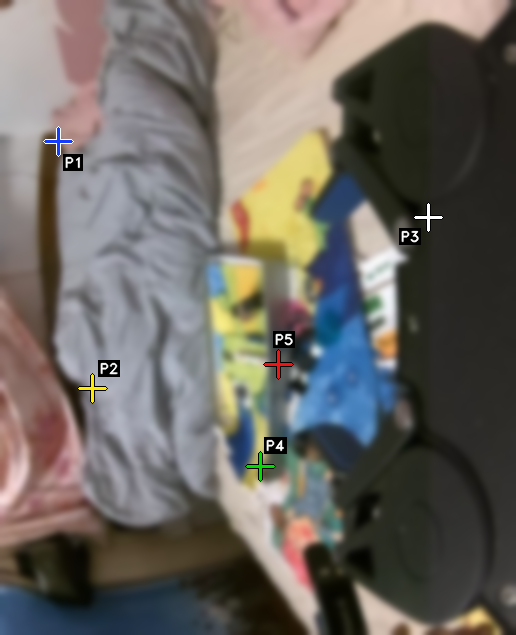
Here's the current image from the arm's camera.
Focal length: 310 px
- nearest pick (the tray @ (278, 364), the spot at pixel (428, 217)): The spot at pixel (428, 217).
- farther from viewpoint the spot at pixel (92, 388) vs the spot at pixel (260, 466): The spot at pixel (92, 388).
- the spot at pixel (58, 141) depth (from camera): 1016 millimeters.
